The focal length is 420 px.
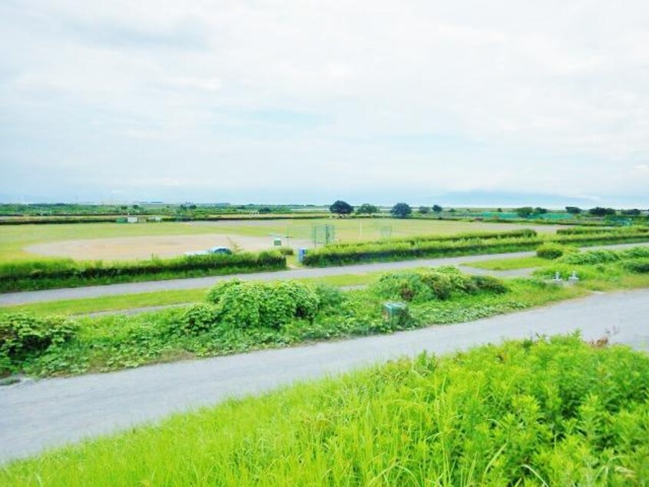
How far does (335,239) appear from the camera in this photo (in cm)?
3919

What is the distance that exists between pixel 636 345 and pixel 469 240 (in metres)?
20.2

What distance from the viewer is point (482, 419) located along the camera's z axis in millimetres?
2936

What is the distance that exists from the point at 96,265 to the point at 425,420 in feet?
60.9

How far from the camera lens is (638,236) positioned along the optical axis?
36288 mm

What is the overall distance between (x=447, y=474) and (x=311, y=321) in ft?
27.5

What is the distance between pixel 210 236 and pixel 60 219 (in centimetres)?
3143

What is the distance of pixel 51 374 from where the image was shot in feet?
26.0

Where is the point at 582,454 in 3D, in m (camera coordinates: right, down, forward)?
(1.39, 1.14, 2.29)

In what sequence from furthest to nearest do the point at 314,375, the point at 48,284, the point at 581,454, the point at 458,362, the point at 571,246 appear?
the point at 571,246 → the point at 48,284 → the point at 314,375 → the point at 458,362 → the point at 581,454

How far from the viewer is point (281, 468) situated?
2.69 meters

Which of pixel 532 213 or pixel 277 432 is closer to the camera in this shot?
pixel 277 432

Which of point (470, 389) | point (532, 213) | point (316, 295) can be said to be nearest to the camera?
point (470, 389)

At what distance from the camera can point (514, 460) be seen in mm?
2534

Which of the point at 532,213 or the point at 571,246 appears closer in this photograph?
the point at 571,246

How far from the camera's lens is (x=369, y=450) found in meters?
2.77

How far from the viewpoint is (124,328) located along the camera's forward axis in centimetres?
985

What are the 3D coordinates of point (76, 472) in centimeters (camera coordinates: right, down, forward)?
(-199, 183, 341)

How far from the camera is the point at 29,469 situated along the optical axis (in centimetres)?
431

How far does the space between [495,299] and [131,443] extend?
37.7 feet

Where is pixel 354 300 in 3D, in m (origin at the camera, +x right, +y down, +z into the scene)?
(0.88, 1.68, 12.47)

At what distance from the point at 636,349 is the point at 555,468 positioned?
8.09m

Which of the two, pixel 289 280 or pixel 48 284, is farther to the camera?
pixel 48 284
